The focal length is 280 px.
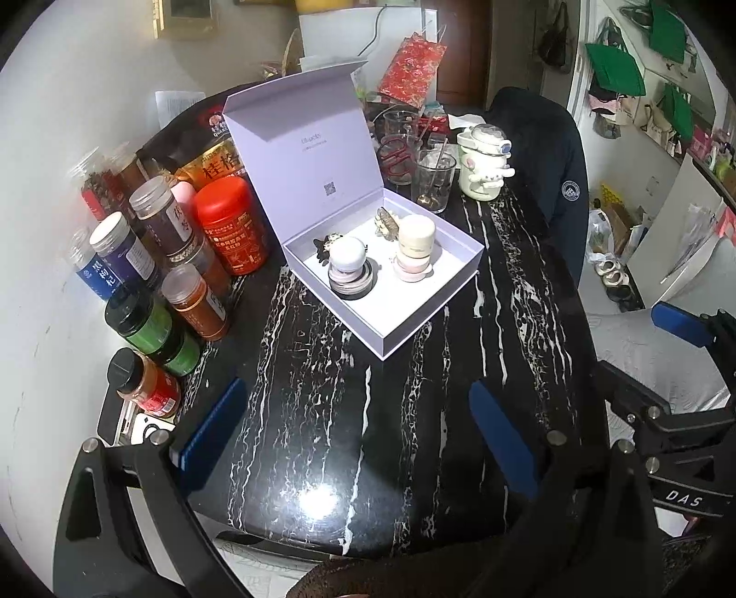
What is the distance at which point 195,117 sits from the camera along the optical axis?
31.2 centimetres

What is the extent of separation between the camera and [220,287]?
0.43 meters

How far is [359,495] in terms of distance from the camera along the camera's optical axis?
26.8cm

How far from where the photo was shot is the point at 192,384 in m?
0.36

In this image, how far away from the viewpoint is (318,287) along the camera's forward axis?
414 millimetres

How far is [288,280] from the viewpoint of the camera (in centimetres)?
46.7

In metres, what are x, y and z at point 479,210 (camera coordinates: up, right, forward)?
(0.180, 0.257, 0.549)

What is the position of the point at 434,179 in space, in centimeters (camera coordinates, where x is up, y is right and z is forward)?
(20.9, 13.6, 46.9)

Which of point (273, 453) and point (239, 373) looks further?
point (239, 373)

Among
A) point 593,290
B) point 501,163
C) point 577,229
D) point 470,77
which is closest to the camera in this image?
point 501,163

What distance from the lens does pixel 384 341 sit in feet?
1.09

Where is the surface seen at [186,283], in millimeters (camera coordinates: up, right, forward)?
(14, -226, 320)

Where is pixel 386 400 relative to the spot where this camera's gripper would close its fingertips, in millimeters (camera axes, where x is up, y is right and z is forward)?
(-99, 34, 208)

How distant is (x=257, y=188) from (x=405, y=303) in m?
0.28

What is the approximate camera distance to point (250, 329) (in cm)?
41.4

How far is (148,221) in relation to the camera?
0.29 metres

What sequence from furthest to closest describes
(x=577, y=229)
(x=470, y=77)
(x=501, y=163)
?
1. (x=470, y=77)
2. (x=577, y=229)
3. (x=501, y=163)

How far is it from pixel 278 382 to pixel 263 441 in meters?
0.09

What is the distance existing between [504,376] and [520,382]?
2.7 centimetres

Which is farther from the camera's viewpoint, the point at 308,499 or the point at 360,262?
the point at 360,262

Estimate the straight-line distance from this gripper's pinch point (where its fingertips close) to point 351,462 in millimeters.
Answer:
232

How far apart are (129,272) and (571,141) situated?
0.89 metres

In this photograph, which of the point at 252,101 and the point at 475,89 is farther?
the point at 475,89

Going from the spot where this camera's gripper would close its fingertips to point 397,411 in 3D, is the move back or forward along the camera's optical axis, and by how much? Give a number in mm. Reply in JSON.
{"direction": "forward", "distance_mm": 197}

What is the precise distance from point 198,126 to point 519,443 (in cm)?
50.1

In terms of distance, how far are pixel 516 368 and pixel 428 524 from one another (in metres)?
0.24

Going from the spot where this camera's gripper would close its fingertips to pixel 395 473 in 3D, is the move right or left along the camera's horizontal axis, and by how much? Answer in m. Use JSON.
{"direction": "right", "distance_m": 0.043}
